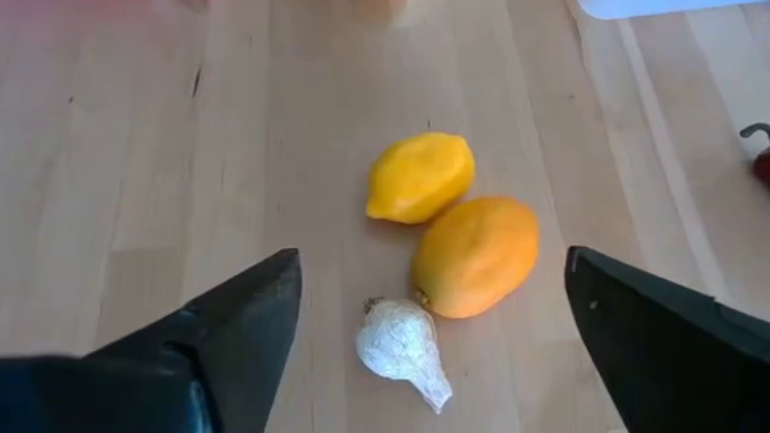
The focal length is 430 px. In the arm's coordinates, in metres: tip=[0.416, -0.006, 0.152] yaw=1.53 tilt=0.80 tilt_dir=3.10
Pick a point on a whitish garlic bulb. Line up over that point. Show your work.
Whitish garlic bulb: at (398, 337)
Spot straight below the gripper: (410, 331)
Error right in the image ≈ -0.006 m
Error up in the image ≈ -0.003 m
Image right, in the arm's axes = (cos(yaw), sin(yaw)) = (cos(1.53), sin(1.53)) = (0.041, 0.999)
Image up, in the arm's axes = (-sin(yaw), cos(yaw)) = (-0.999, 0.041)
Move = error right × image right + error up × image up = -0.006 × (0.041, 0.999) + (-0.003) × (-0.999, 0.041) = (0.003, -0.006) m
Goal = tip + move = (0.416, -0.006) + (0.003, -0.006) = (0.419, -0.012) m
Length of the move = √(0.003² + (-0.006)²) = 0.007 m
Lined up before the move (within 0.02 m)? 0.007 < 0.02, so yes
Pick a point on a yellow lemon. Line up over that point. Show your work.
Yellow lemon: at (424, 169)
Spot straight below the gripper: (410, 331)
Error right in the image ≈ 0.009 m
Error up in the image ≈ 0.084 m
Image right, in the arm's axes = (cos(yaw), sin(yaw)) = (cos(1.53), sin(1.53)) = (0.041, 0.999)
Image up, in the arm's axes = (-sin(yaw), cos(yaw)) = (-0.999, 0.041)
Move = error right × image right + error up × image up = 0.009 × (0.041, 0.999) + 0.084 × (-0.999, 0.041) = (-0.084, 0.012) m
Goal = tip + move = (0.416, -0.006) + (-0.084, 0.012) = (0.332, 0.006) m
Length of the move = √((-0.084)² + 0.012²) = 0.085 m
Lined up before the move (within 0.02 m)? 0.085 ≥ 0.02, so no
